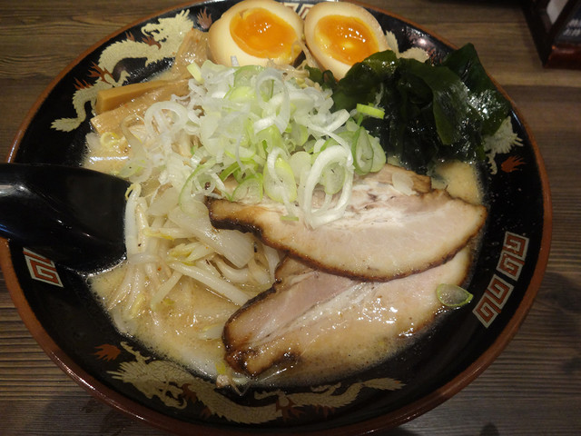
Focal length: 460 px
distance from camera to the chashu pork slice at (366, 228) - 17.3 centimeters
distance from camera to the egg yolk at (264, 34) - 23.1 centimeters
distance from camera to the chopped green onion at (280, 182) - 17.3 centimeters
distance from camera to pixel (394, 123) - 21.1 centimeters
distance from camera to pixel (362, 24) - 23.6 centimeters
